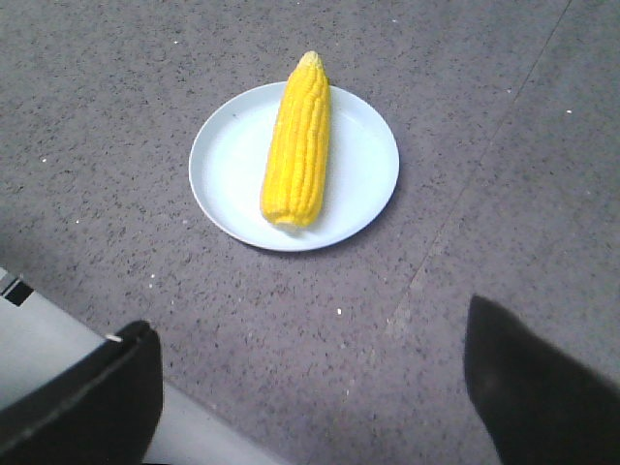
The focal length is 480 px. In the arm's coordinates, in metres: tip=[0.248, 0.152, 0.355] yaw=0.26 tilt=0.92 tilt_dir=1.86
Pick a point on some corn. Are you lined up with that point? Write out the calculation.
Corn: at (294, 183)
Where the gripper would land if lowered straight down: (331, 463)
Offset right in the picture ≈ -0.022 m
Offset up in the picture ≈ 0.190 m
Picture right, in the arm's axes = (cos(yaw), sin(yaw)) = (cos(0.26), sin(0.26)) = (0.966, 0.257)
Picture up, in the arm's axes = (-sin(yaw), cos(yaw)) = (-0.257, 0.966)
Move = offset right · picture right + offset up · picture up = -0.022 · (0.966, 0.257) + 0.190 · (-0.257, 0.966) = (-0.070, 0.178) m
New position = tip + move = (0.248, 0.152) + (-0.070, 0.178) = (0.178, 0.330) m
Distance to move = √((-0.070)² + 0.178²) = 0.191 m
Lined up (within 0.02 m)? 0.191 ≥ 0.02, so no
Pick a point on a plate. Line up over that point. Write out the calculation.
Plate: at (231, 144)
Where the gripper would land if lowered straight down: (331, 463)
Offset right in the picture ≈ -0.084 m
Offset up in the picture ≈ 0.264 m
Picture right, in the arm's axes = (cos(yaw), sin(yaw)) = (cos(0.26), sin(0.26)) = (0.966, 0.257)
Picture up, in the arm's axes = (-sin(yaw), cos(yaw)) = (-0.257, 0.966)
Move = offset right · picture right + offset up · picture up = -0.084 · (0.966, 0.257) + 0.264 · (-0.257, 0.966) = (-0.149, 0.233) m
New position = tip + move = (0.248, 0.152) + (-0.149, 0.233) = (0.099, 0.385) m
Distance to move = √((-0.149)² + 0.233²) = 0.277 m
Already lined up (within 0.02 m)? 0.277 ≥ 0.02, so no
